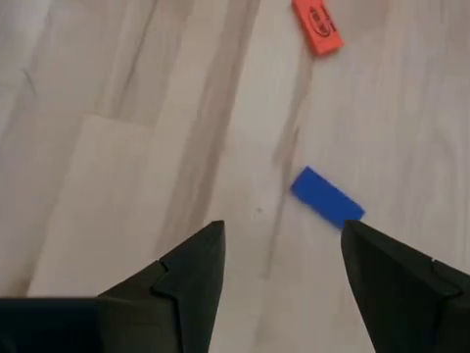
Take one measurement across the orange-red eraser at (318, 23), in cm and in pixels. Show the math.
Actual size ≈ 2.2 cm
Edges: (303, 30), (331, 18)
Apparent size = √((331 − 303)² + (30 − 18)²) = 30 px
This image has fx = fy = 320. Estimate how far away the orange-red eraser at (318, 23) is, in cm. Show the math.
Distance from the camera = focal length × actual size ÷ apparent size = 320 × 2.2 ÷ 30 = 23.5 cm
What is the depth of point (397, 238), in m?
0.207
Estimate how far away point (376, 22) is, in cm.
23.0
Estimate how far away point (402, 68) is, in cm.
22.6
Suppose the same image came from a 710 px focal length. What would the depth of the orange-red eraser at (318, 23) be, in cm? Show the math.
Distance from the camera = focal length × actual size ÷ apparent size = 710 × 2.2 ÷ 30 = 52.1 cm
